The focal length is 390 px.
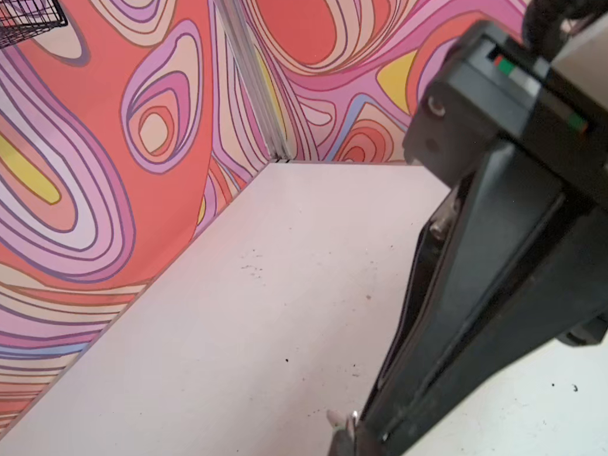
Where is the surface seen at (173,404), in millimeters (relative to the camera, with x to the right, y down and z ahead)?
(-154, 200, 497)

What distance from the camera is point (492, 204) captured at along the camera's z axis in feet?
0.305

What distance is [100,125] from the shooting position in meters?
0.664

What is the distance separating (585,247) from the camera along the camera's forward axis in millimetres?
87

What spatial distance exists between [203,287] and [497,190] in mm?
605

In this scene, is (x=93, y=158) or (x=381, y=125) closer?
(x=93, y=158)

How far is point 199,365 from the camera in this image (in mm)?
531

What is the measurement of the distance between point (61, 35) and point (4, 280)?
329 millimetres

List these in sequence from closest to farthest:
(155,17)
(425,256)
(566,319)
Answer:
(566,319) < (425,256) < (155,17)

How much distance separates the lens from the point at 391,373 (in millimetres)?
102

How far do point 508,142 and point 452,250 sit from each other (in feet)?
0.097

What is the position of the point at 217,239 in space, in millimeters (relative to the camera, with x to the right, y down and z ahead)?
(-153, 21, 750)

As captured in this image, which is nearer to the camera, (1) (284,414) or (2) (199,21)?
(1) (284,414)

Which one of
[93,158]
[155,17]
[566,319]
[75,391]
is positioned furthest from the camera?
[155,17]

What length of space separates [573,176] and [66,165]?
2.240 ft

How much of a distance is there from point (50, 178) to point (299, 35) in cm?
49.0

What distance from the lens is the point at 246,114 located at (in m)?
0.915

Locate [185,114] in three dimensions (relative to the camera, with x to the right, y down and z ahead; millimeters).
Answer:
(-220, -201, 786)

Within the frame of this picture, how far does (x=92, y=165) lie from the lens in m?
0.657

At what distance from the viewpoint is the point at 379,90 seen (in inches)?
30.05

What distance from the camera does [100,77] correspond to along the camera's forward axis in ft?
2.165

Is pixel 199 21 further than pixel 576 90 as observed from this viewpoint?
Yes

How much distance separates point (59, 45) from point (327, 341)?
0.546m
